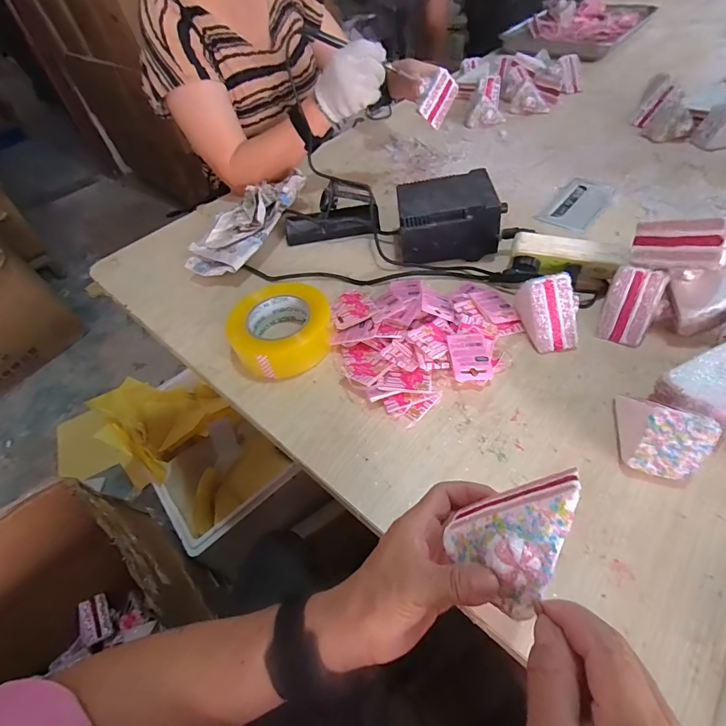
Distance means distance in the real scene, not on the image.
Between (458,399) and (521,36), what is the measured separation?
1.668 m

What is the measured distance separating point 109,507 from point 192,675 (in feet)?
1.941

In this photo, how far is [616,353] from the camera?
473 mm

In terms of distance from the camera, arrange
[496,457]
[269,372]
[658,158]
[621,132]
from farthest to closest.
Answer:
[621,132] > [658,158] > [269,372] > [496,457]

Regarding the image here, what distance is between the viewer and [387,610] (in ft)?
0.778

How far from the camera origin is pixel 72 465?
125.2 centimetres

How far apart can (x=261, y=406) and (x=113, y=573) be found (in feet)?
2.492

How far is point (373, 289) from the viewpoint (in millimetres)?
578

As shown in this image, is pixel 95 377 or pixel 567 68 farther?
pixel 95 377

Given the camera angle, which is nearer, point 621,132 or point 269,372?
point 269,372

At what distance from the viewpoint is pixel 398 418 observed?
443 millimetres

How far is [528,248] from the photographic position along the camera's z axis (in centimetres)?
54.1

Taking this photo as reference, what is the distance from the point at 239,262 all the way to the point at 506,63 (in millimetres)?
1032

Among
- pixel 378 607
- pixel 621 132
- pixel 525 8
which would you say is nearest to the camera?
pixel 378 607

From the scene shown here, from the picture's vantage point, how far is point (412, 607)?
0.235m

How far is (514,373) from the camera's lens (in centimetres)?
46.4

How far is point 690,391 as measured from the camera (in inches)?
14.67

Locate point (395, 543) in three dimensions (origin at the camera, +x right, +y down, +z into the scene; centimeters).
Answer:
(2.2, 12.1, 26.5)

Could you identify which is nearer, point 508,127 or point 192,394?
point 508,127

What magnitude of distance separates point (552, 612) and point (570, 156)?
2.906 feet

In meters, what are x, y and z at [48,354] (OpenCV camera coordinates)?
(-1.214, -0.032, 1.523)

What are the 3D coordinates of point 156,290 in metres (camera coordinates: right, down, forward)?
(-0.353, -0.123, 0.675)

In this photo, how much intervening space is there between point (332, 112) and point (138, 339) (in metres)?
1.275
